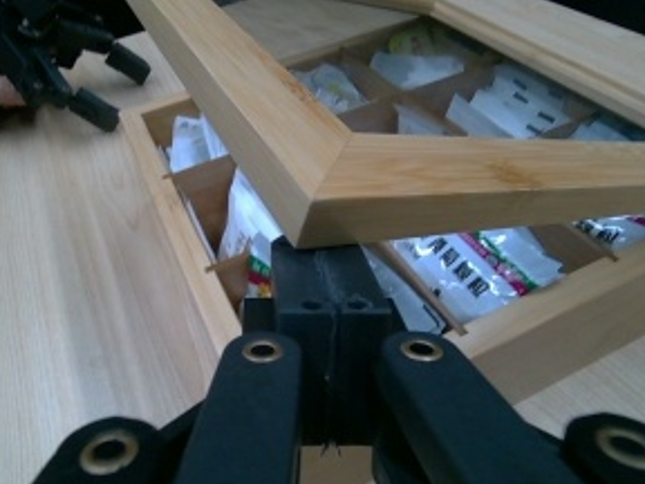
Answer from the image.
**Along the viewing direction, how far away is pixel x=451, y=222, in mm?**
roughly 112 mm

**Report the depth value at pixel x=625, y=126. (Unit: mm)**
roughly 247 mm

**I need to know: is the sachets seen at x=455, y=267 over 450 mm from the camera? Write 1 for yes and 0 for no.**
0

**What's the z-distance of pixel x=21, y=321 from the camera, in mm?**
roughly 267 mm

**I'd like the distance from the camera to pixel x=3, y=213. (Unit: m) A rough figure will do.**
roughly 0.33 m

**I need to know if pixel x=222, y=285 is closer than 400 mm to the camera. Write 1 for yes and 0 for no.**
1

